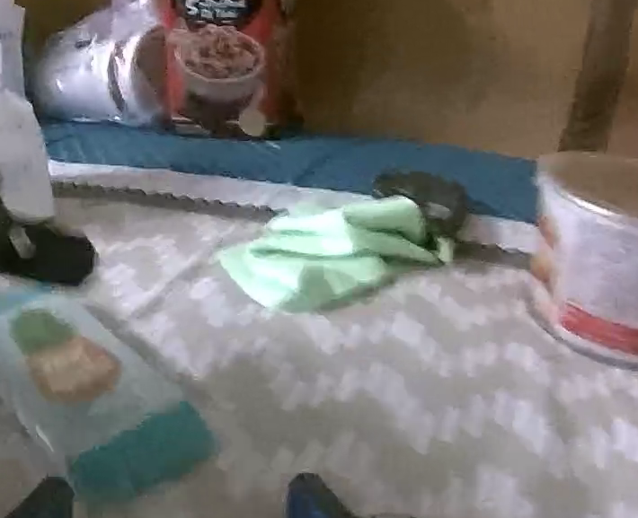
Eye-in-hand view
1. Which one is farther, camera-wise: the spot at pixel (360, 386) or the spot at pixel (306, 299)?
the spot at pixel (306, 299)
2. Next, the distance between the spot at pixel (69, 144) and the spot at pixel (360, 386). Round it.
about 36 centimetres
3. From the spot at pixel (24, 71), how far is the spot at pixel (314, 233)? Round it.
about 42 centimetres
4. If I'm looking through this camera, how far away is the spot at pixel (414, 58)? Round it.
about 54 centimetres
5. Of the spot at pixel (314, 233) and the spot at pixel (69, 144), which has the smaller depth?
the spot at pixel (314, 233)
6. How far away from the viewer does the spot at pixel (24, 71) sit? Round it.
about 57 centimetres
